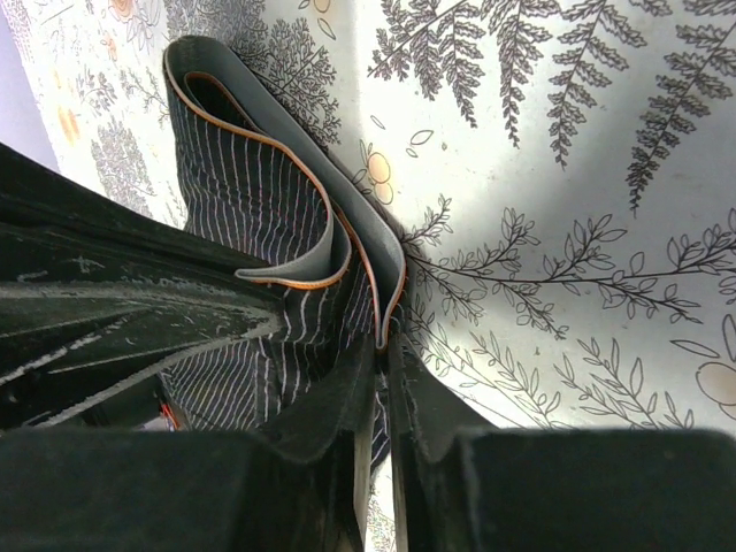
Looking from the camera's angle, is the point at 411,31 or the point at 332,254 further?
the point at 332,254

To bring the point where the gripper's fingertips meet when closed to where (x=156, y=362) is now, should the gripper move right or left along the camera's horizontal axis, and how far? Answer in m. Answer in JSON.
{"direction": "left", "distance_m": 0.064}

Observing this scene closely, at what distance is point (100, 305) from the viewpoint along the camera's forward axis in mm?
121

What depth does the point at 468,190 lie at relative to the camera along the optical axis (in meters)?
0.131

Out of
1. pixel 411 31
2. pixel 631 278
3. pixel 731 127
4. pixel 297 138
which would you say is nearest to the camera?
pixel 731 127

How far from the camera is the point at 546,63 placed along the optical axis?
0.103 meters

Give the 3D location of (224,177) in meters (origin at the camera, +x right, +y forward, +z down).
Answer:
(-0.060, 0.211, -0.041)

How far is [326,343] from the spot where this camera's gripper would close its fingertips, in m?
0.051

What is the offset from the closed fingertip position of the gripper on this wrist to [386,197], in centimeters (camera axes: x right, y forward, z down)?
(0.2, 0.9, -4.5)

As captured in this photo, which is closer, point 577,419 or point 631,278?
point 631,278

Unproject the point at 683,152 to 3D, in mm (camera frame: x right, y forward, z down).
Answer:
(58, 89, -23)

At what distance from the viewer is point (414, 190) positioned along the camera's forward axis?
0.482ft

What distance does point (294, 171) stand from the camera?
0.177 m

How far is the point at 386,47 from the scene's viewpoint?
13.6 centimetres

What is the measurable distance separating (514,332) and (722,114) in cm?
7.2

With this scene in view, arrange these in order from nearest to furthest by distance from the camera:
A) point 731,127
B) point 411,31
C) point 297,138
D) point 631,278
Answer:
1. point 731,127
2. point 631,278
3. point 411,31
4. point 297,138

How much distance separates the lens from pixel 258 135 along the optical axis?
18.1 centimetres

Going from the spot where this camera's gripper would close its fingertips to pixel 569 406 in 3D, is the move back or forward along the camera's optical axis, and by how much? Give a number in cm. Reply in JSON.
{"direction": "back", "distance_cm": 1.9}

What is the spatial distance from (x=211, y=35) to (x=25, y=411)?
0.157m

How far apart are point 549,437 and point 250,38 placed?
0.192 m

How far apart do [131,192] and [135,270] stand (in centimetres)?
30.7

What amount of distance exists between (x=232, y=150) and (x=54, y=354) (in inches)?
3.92

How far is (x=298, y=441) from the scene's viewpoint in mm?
72

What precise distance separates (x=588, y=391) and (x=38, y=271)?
13.0cm

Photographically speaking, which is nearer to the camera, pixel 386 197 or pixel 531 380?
pixel 531 380

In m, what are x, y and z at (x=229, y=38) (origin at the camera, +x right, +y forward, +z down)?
(-0.055, 0.198, -0.094)

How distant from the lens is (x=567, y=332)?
12.2 cm
